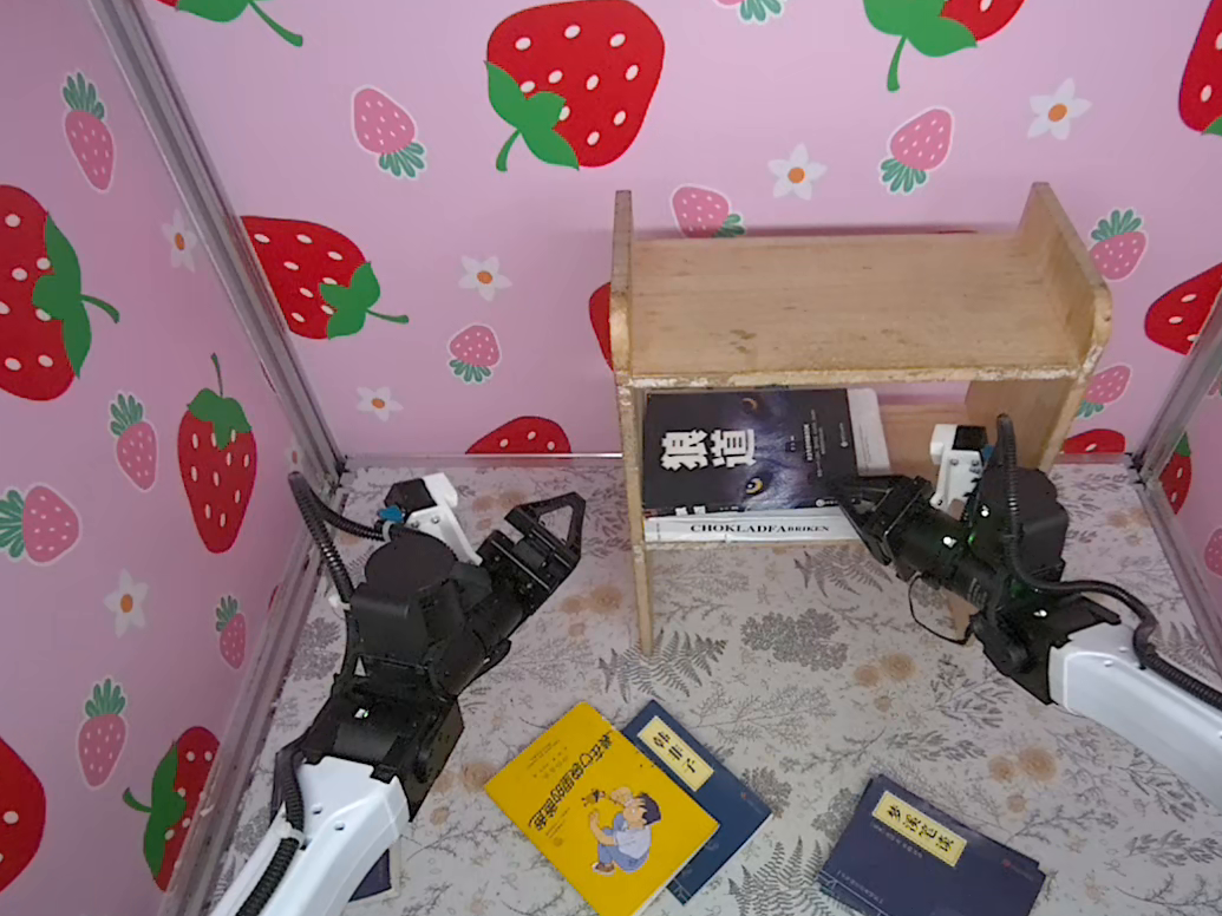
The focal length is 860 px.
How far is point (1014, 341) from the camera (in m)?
0.738
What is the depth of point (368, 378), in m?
1.169
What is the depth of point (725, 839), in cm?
88.4
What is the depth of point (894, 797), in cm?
89.4
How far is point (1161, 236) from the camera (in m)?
1.024
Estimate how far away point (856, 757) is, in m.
0.954
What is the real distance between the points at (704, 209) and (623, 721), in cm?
59.6
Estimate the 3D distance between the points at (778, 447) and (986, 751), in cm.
41.6
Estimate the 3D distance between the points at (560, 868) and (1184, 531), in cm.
95.8
